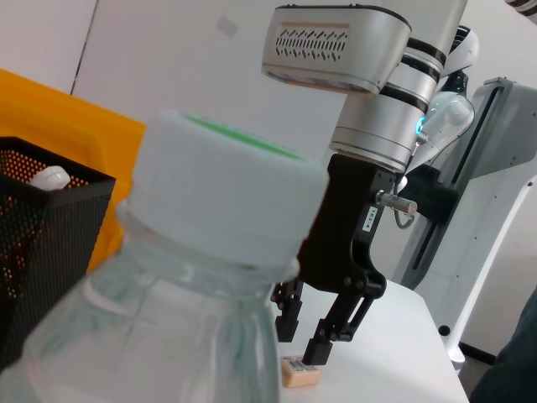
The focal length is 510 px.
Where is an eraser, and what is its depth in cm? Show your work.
Position in the image: (299, 372)
Edges: (301, 356), (301, 386)
Apparent size = 386 - 356 = 30 px
Real size ≈ 2.3 cm
Distance from the camera = focal length · real size / apparent size = 510 · 2.3 / 30 = 39.1 cm
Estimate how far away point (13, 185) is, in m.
0.246
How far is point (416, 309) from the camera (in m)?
0.648
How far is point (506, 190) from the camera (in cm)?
192.1
